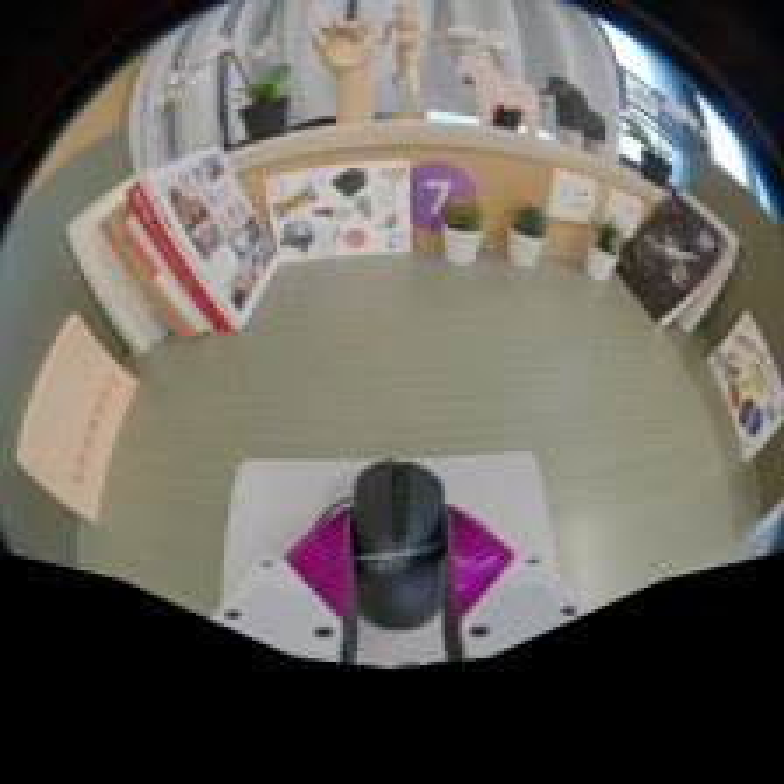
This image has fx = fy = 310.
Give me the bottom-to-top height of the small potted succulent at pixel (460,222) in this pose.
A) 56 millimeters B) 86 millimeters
B
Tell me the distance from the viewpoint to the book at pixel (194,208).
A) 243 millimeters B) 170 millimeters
A
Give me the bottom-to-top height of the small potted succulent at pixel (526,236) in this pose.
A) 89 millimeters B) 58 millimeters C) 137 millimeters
A
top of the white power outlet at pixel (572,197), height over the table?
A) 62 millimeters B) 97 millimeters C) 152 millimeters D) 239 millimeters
C
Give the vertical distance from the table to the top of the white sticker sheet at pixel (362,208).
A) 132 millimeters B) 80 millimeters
A
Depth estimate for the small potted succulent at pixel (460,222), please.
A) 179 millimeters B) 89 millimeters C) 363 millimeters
C
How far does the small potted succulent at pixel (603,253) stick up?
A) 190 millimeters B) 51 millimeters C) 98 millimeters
C
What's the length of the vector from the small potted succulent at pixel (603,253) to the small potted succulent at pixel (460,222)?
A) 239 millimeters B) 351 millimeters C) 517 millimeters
A
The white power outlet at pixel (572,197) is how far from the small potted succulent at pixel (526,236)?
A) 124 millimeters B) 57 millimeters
A
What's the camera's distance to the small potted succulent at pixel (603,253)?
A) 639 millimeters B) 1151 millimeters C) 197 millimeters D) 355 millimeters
D
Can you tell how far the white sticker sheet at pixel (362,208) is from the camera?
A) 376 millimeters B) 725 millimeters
A
